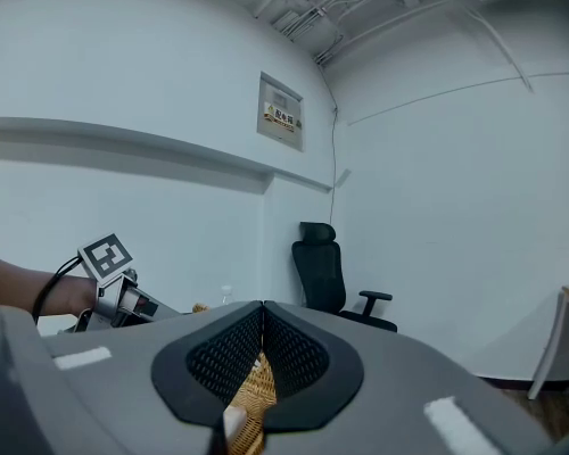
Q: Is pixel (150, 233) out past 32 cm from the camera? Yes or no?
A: Yes.
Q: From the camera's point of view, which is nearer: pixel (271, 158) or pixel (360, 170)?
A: Pixel (271, 158).
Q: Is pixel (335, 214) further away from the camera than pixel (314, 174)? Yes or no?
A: Yes.
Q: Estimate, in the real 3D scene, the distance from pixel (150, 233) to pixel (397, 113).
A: 187.4 cm.
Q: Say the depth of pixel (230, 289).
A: 47.6 cm.
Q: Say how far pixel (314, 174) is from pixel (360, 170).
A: 43.1 cm.
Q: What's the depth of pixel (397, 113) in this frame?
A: 109.8 cm.
